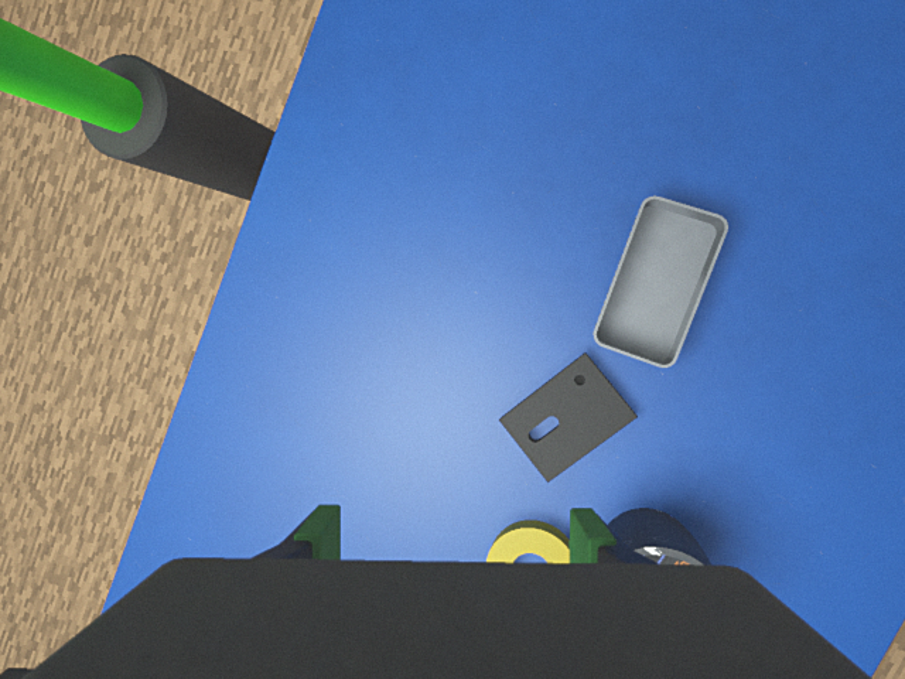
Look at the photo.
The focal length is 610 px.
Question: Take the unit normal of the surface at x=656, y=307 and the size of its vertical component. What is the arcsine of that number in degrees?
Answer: 90°

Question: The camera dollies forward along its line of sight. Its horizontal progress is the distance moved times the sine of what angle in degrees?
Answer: 13°

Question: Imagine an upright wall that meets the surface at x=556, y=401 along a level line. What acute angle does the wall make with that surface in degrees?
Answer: 90°

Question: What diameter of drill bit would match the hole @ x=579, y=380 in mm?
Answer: 8 mm

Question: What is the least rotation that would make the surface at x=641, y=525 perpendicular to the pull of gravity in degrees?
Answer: 87°

